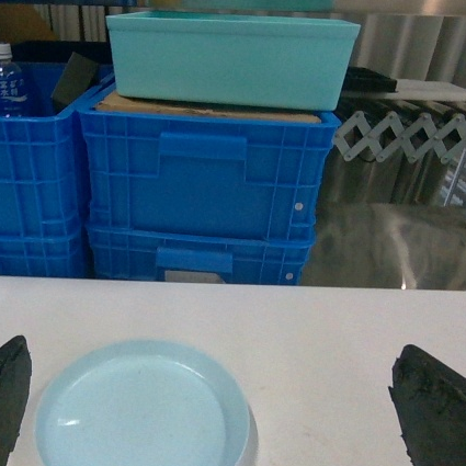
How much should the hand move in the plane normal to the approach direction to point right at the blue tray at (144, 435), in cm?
Move 3.5 cm left and 25.1 cm down.
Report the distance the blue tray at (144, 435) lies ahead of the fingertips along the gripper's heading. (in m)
0.171 m along the approach axis.
